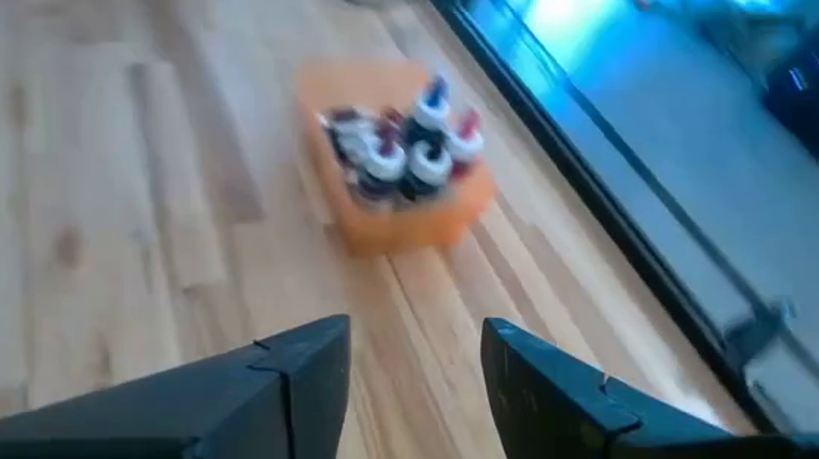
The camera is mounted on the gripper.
Q: how far are the fingertips from the white cap at x=432, y=171? I need it in centimeters.
I'd put it at 25 centimetres.

